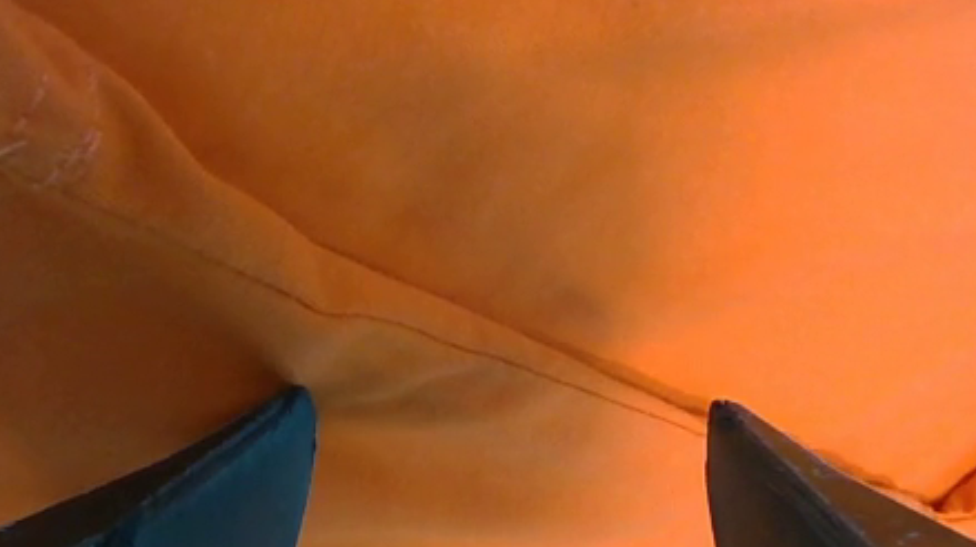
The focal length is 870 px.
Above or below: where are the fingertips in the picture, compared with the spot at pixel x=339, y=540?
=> Above.
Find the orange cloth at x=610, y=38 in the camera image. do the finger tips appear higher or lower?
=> Lower.
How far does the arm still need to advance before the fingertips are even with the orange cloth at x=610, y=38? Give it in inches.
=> Around 1.7 in.
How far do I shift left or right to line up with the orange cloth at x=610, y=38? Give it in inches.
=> Right 0.7 in.
